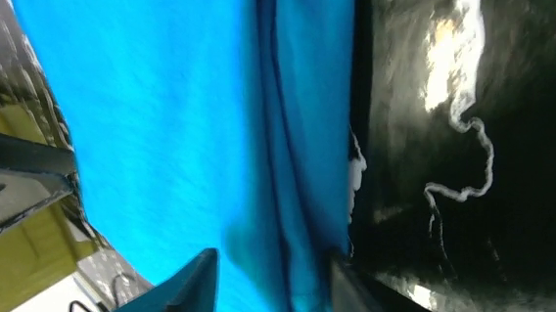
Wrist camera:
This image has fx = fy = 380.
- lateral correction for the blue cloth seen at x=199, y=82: left
